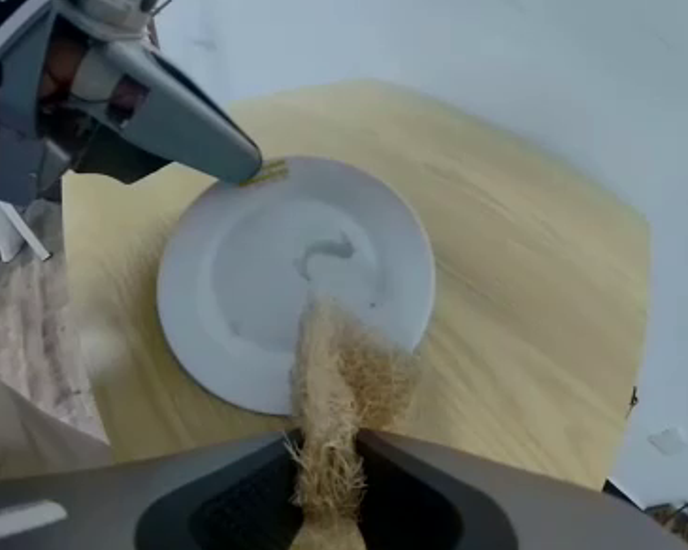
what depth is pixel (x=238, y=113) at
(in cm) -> Somewhere near 37.0 cm.
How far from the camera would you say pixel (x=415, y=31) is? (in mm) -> Roughly 434 mm.
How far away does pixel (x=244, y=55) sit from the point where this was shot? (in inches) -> Around 32.5 in.
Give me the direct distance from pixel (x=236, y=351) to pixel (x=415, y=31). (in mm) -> They're about 607 mm apart.
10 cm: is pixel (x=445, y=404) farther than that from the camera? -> yes
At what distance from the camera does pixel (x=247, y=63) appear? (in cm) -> 83.4 cm from the camera.
